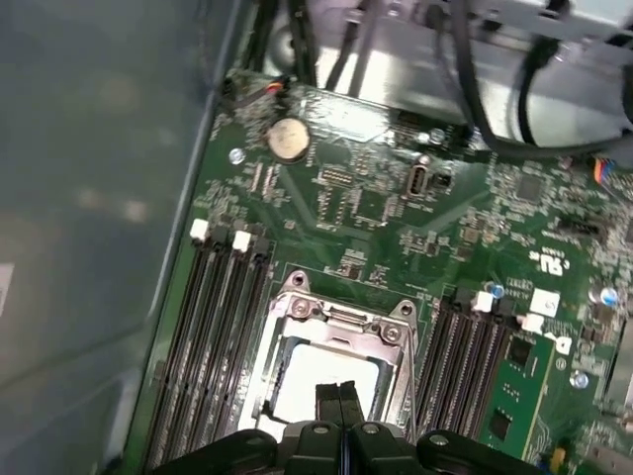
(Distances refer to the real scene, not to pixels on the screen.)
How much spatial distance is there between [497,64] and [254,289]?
0.578 feet

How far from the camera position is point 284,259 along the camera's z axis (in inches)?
7.77

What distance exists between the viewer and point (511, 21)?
0.125 m

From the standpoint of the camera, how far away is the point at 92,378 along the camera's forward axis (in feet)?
0.500

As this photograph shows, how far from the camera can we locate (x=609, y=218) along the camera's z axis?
0.194m

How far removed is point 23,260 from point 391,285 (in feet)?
0.491

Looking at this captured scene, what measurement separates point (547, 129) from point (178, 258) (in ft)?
0.674

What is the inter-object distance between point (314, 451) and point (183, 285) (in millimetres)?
127

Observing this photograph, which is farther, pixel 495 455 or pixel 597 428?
pixel 597 428

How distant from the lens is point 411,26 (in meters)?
0.211

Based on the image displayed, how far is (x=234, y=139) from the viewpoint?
0.199 m

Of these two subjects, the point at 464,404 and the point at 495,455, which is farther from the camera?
the point at 464,404

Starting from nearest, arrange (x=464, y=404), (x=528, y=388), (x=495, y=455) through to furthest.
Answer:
(x=495, y=455) < (x=528, y=388) < (x=464, y=404)

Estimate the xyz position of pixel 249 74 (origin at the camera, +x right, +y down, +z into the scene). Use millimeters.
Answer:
(-33, -85, 199)

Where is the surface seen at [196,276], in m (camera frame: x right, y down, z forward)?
(-0.059, 0.017, 0.194)

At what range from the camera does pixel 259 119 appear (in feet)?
0.651

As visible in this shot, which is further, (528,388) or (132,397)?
(132,397)

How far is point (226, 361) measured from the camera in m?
0.196

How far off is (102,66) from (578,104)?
0.226m

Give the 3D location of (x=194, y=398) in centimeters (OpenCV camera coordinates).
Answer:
(-6.0, 7.9, 19.6)

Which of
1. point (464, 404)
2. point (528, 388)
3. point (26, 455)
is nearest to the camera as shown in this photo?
point (26, 455)

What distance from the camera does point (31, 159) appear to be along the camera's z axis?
0.092m

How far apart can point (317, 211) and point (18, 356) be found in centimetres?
13.2
